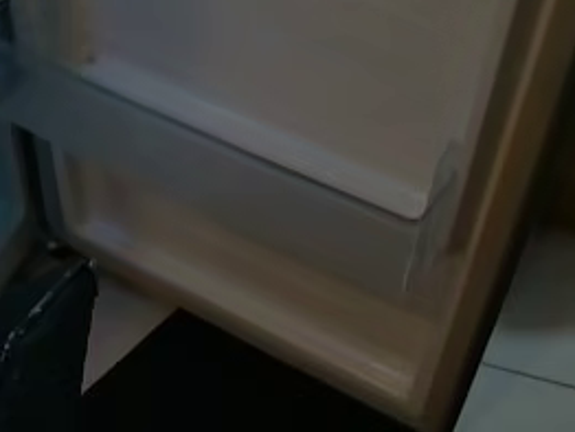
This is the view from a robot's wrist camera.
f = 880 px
1. Work out how far the spot at <446, 66> is from the camera's viewpoint.
a) 318 millimeters
b) 157 millimeters
c) 643 millimeters
c
2. Now find how far the spot at <64, 12> is from the spot at <104, 95>.
a) 88 millimeters
b) 43 millimeters
c) 181 millimeters
a
3. Can you see whether the spot at <64, 12> or the spot at <385, 14> is farther from the camera?
a) the spot at <385, 14>
b) the spot at <64, 12>
b
